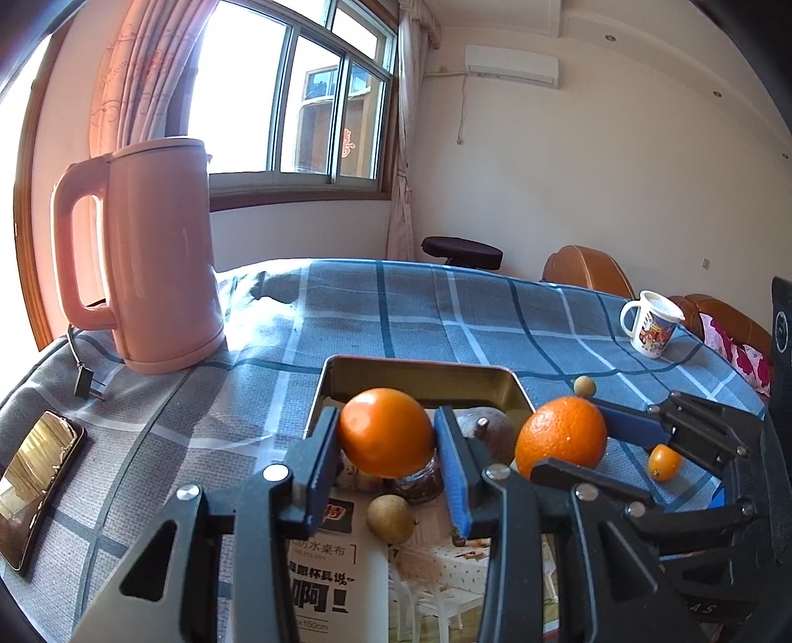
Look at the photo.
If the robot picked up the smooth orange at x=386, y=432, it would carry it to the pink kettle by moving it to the left in the frame.
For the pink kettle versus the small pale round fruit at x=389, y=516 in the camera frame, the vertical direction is up.
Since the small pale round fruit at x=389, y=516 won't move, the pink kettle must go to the right in the image to meet it.
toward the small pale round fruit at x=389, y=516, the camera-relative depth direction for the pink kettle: closer
